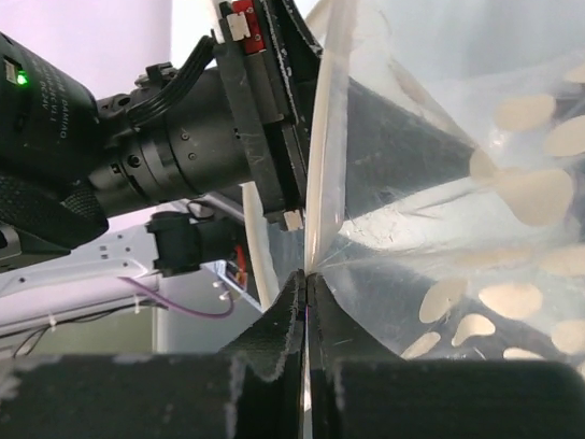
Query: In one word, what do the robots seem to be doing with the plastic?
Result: Holding
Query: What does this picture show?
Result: It shows robotic grippers at the edge of a clear plastic bag with beige spots.
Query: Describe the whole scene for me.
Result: Black gripper fingers at the bottom of the view are pinching the edge of a clear plastic bag with pale beige spots. On the left, another black robotic gripper with a small green light is also at the bag's edge. Behind them are more robot parts, some cables and a pale, blurry background.
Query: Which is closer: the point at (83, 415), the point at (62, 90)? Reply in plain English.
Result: In the depth comparison of the point at (83, 415) and the point at (62, 90), the closer one is the point at (83, 415).
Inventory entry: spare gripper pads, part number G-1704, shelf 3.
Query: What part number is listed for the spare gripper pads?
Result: G-1704
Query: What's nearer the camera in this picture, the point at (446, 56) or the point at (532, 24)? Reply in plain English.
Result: Of the point at (532, 24) and the point at (446, 56), the one nearer the lens is the point at (532, 24).
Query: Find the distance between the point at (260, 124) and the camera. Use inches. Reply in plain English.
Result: The distance from the camera to the point at (260, 124) is 6.7 inches.
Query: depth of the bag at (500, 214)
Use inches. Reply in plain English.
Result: Along the camera's viewing axis, the bag at (500, 214) is 10.6 inches out.
